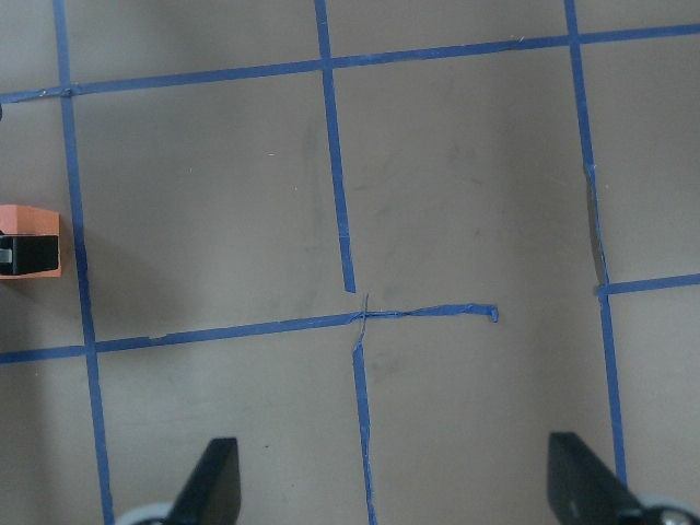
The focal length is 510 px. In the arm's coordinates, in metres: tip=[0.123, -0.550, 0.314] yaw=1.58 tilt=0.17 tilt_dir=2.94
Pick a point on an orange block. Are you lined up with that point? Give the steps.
Orange block: pixel (18, 219)
Going straight down, the gripper lands at: (357, 348)
Gap right in the image ≈ -0.272 m
Gap up in the image ≈ 0.115 m
Image right, in the arm's axes = (cos(yaw), sin(yaw)) = (cos(1.58), sin(1.58)) = (-0.009, 1.000)
Image up, in the arm's axes = (-sin(yaw), cos(yaw)) = (-1.000, -0.009)
Move = gap right × image right + gap up × image up = -0.272 × (-0.009, 1.000) + 0.115 × (-1.000, -0.009) = (-0.113, -0.273) m
Target = tip + move = (0.123, -0.550) + (-0.113, -0.273) = (0.010, -0.823) m
Distance to move = √((-0.113)² + (-0.273)²) = 0.295 m
Lined up (within 0.02 m)? 0.295 ≥ 0.02, so no
